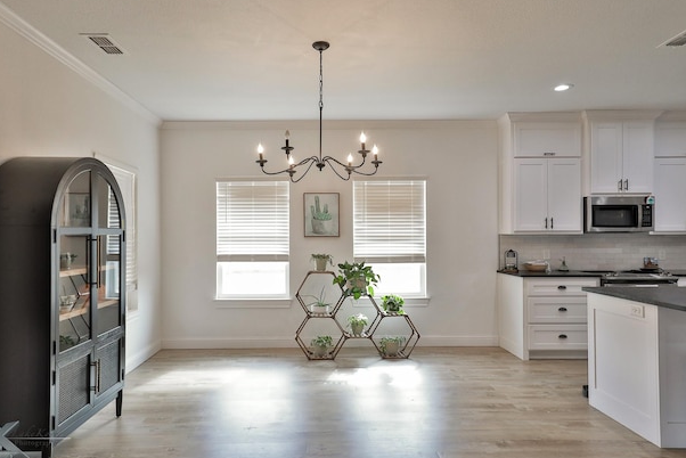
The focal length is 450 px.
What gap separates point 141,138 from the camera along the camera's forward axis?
4909 millimetres

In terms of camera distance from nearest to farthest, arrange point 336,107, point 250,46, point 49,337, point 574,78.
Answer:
1. point 49,337
2. point 250,46
3. point 574,78
4. point 336,107

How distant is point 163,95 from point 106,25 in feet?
4.90

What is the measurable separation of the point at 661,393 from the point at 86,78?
480 cm

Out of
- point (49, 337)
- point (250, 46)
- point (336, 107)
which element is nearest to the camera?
point (49, 337)

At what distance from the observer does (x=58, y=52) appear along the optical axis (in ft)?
10.7

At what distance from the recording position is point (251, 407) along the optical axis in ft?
11.8

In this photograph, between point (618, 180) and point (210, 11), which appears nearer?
point (210, 11)

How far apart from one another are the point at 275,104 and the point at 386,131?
150cm

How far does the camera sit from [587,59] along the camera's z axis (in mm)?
3573

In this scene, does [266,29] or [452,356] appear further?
[452,356]

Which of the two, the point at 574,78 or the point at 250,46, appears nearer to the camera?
the point at 250,46

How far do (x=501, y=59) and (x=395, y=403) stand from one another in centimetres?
286

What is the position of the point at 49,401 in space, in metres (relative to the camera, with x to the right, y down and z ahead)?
(-1.64, 0.96, 2.53)

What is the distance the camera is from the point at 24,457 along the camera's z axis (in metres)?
2.67

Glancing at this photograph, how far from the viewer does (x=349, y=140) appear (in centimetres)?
551

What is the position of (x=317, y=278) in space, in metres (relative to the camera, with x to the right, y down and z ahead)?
(-0.31, 0.60, 5.51)

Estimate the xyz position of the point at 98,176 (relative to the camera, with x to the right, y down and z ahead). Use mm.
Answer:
(-1655, -359, 3064)

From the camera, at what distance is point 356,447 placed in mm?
2918

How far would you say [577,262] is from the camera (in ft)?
18.0

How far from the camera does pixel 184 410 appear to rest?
3.54 m

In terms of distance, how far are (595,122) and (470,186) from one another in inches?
60.2

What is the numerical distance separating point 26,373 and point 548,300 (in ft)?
15.3
